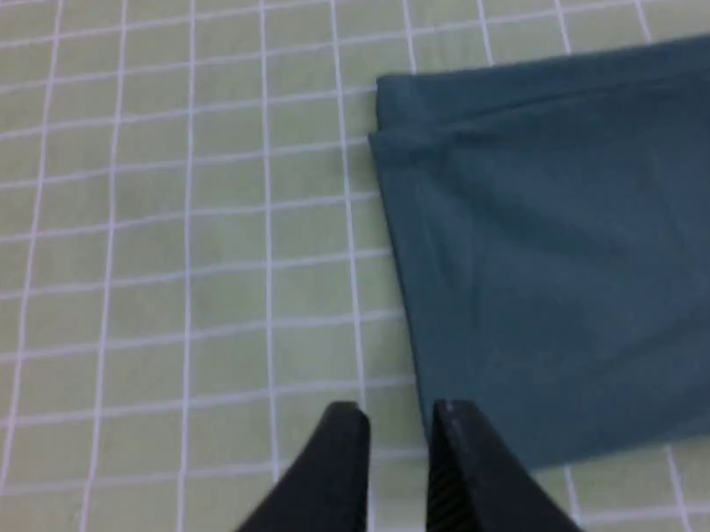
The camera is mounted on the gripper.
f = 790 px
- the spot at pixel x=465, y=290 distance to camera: 41.5 centimeters
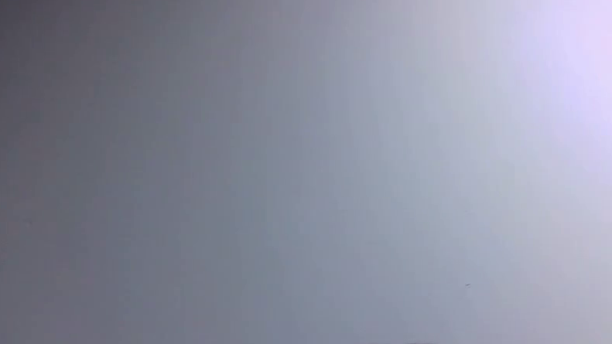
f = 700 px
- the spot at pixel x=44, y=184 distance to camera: 39.1 centimeters
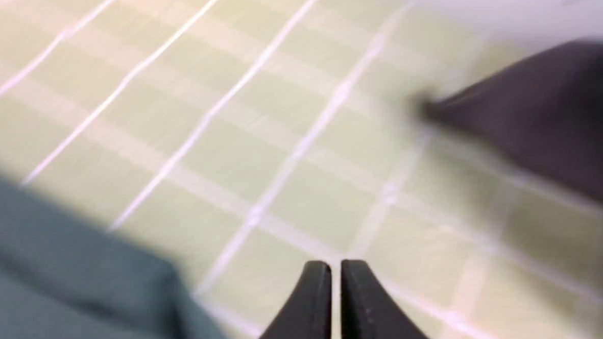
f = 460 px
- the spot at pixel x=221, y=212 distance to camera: 22.5 centimeters
